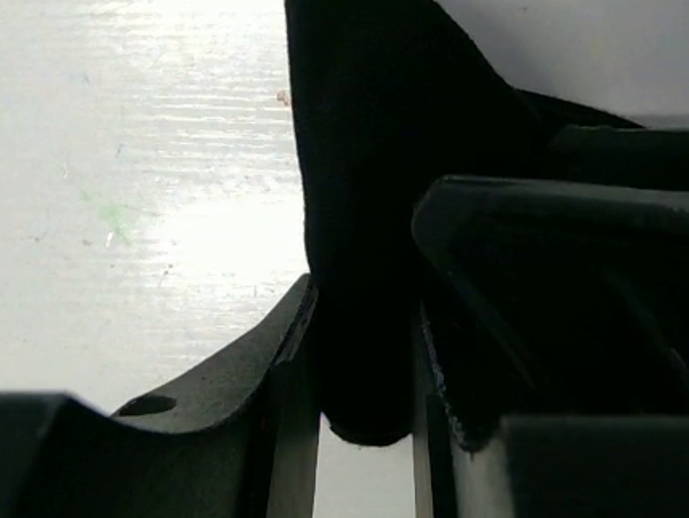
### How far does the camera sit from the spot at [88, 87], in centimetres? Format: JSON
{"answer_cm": 17.5}

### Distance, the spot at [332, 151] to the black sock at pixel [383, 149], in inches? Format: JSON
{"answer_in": 0.4}

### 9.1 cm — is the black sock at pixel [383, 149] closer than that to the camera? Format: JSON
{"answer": false}

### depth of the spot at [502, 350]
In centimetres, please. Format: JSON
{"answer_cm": 9.7}

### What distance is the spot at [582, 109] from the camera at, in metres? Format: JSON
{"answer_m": 0.146}

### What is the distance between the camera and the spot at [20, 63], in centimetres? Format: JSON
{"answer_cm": 17.7}

